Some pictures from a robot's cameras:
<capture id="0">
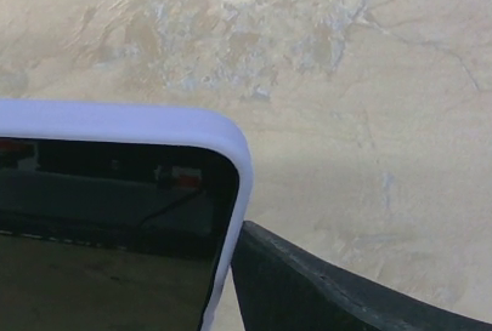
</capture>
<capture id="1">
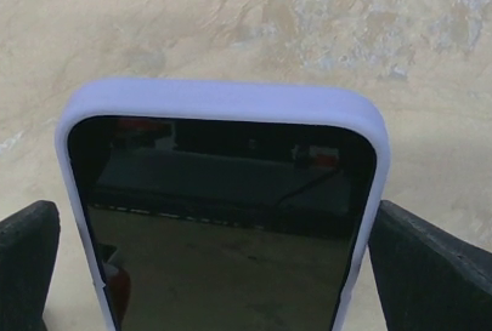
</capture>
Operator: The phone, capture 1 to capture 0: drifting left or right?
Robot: Left.
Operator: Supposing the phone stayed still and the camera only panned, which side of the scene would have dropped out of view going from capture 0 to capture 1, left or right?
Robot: Right.
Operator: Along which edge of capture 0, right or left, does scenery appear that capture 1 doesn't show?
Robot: Right.
